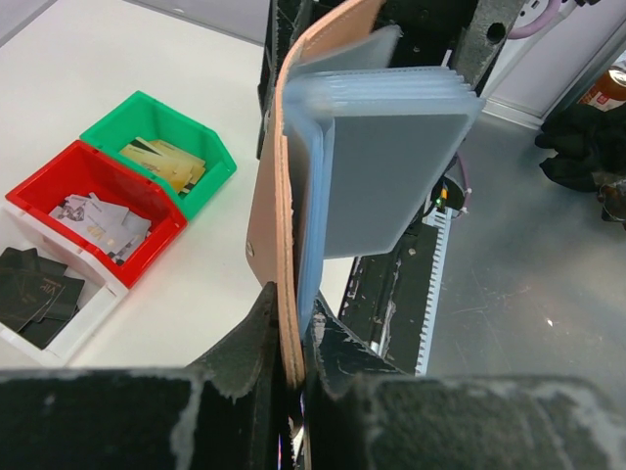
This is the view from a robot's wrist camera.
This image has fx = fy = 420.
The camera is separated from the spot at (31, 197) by 0.520 m.
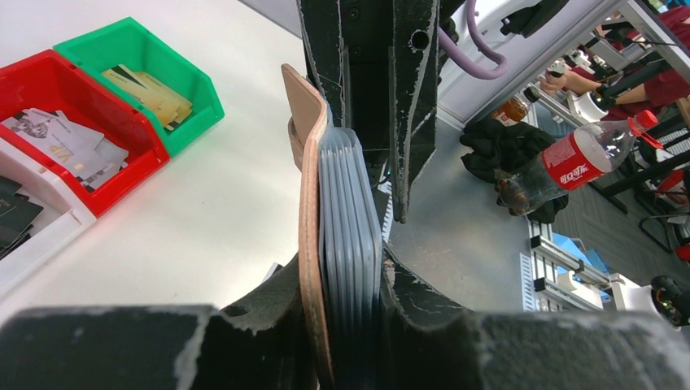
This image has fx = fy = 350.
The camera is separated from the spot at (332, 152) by 0.100 m.
